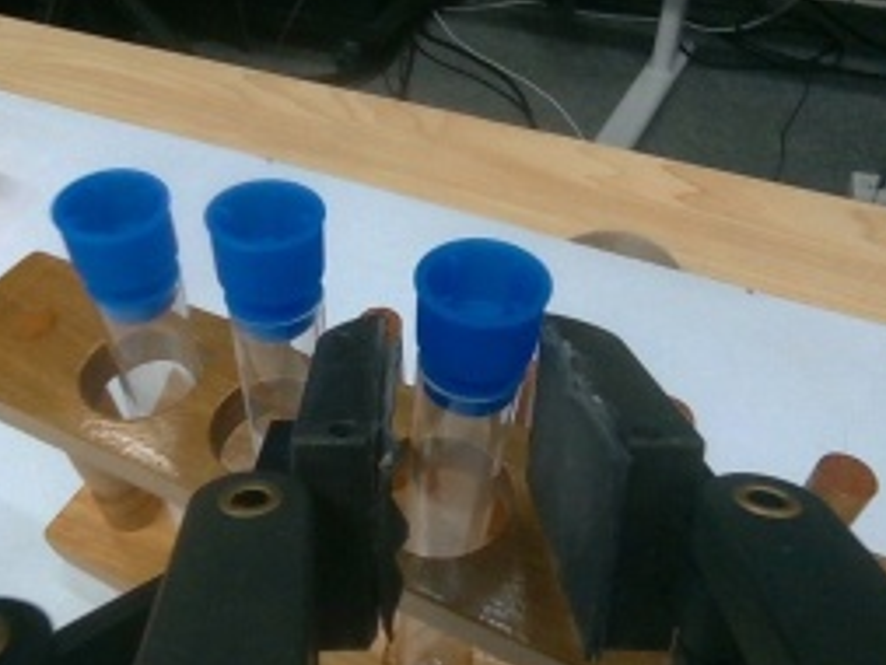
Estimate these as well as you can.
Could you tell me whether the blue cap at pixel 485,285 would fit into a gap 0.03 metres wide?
Yep

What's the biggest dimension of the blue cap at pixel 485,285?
0.02 metres

